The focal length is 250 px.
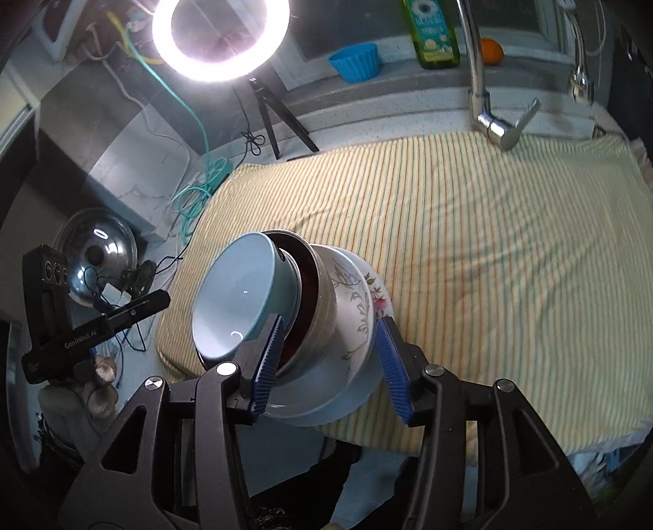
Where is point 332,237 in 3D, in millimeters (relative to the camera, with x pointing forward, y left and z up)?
(320, -9, 28)

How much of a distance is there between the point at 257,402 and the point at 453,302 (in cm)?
21.0

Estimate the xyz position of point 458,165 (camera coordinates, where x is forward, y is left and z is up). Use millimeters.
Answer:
(287, -177, 125)

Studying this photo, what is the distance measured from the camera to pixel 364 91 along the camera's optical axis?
0.427 meters

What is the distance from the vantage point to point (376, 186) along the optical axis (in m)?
0.328

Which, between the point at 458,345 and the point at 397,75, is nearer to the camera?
the point at 458,345

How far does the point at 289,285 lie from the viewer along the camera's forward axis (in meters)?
0.168

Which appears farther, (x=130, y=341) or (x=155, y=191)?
(x=155, y=191)

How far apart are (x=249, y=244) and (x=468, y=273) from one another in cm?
20.8

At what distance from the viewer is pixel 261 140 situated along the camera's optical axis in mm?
584

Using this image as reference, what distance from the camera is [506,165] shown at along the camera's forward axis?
0.830ft

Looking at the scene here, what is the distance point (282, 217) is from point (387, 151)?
19.2 centimetres

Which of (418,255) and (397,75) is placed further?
(397,75)

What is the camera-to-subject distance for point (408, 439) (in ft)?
0.591

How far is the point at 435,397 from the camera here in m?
0.065

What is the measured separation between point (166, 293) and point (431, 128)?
473 millimetres

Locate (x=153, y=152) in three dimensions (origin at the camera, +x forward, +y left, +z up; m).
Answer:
(0.558, 0.502, 0.311)

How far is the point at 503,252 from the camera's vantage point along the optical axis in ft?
0.701

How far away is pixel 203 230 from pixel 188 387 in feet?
1.504

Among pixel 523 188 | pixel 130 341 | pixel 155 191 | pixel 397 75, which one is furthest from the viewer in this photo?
pixel 155 191

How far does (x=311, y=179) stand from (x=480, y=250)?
279mm

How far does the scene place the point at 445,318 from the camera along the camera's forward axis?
21.8 cm

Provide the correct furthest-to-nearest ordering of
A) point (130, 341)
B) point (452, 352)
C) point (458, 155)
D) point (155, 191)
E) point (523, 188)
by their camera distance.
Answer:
1. point (155, 191)
2. point (130, 341)
3. point (458, 155)
4. point (523, 188)
5. point (452, 352)
